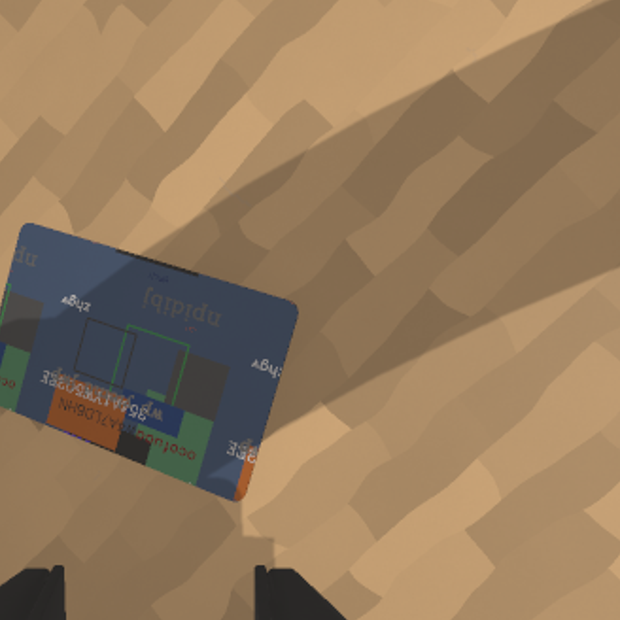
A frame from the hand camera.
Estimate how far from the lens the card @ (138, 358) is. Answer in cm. about 18.8cm
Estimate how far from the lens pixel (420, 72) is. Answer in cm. about 17.3cm
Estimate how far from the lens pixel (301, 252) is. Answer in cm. about 17.9cm
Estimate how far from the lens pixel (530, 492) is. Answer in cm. about 16.7cm
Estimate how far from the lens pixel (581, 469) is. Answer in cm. about 16.5cm
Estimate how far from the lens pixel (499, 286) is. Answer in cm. about 16.9cm
